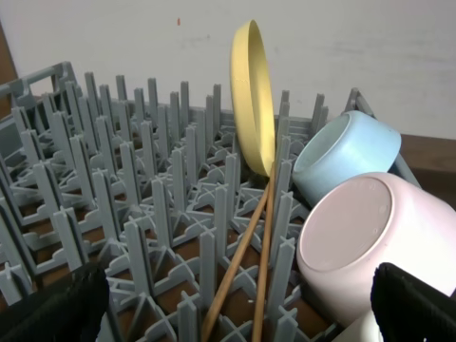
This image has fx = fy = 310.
Q1. Does the end effector need a leftward or rightward shift to align with the yellow plate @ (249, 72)?
A1. right

Q2. Depth to the yellow plate, please. Round it.
A2. 29 cm

Q3. in gripper frame, up/down to the yellow plate? Round it.
A3. up by 3 cm

